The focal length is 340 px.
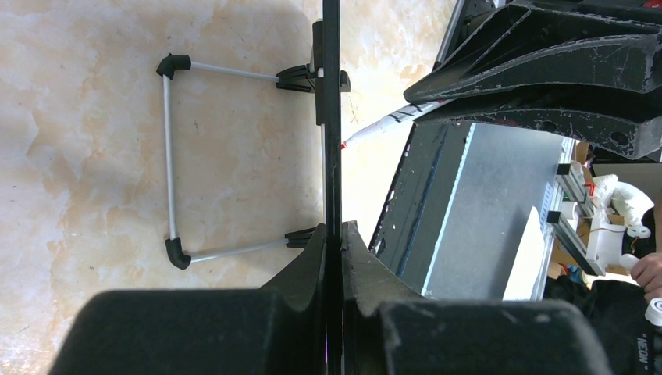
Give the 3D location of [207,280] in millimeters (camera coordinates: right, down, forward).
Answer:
(-105, 75, 272)

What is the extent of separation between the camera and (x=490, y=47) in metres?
0.20

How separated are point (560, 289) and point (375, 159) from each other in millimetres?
925

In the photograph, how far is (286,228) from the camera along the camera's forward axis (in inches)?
12.61

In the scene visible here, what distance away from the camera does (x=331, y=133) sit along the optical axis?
11.3cm

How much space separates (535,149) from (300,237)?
60.8 cm

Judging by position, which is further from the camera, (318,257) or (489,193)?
(489,193)

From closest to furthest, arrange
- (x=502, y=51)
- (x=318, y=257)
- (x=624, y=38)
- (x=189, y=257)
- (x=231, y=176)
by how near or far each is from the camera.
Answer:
(x=318, y=257), (x=624, y=38), (x=502, y=51), (x=189, y=257), (x=231, y=176)

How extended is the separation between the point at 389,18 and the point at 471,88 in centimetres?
26.3

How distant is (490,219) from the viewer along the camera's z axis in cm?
58.3

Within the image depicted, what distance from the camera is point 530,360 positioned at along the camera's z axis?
0.097ft

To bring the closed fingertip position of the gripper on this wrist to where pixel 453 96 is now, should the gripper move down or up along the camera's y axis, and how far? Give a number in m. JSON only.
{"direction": "up", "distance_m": 0.071}

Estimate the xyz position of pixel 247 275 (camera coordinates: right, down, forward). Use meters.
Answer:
(-0.079, 0.077, 0.295)

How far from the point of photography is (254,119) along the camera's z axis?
0.966 ft

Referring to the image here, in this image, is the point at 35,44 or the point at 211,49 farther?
the point at 211,49

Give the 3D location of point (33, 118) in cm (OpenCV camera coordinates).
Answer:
(-18.3, -4.2, 20.1)

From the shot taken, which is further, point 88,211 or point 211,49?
point 211,49

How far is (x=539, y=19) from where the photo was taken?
17.4cm

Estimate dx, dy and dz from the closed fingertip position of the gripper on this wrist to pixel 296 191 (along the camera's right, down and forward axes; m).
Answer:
(-0.039, -0.015, 0.176)

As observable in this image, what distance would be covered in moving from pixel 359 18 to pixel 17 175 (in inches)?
12.93

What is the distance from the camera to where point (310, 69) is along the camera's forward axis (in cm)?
31.8

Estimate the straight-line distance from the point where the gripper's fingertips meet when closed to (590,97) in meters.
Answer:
0.14

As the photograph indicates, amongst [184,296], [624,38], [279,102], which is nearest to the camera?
[184,296]

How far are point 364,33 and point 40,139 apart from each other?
30.8 centimetres

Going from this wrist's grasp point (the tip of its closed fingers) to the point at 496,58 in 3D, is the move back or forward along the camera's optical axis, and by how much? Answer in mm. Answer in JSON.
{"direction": "forward", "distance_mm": 41}

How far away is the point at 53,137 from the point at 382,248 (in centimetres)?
32.4

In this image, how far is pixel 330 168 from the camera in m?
0.11
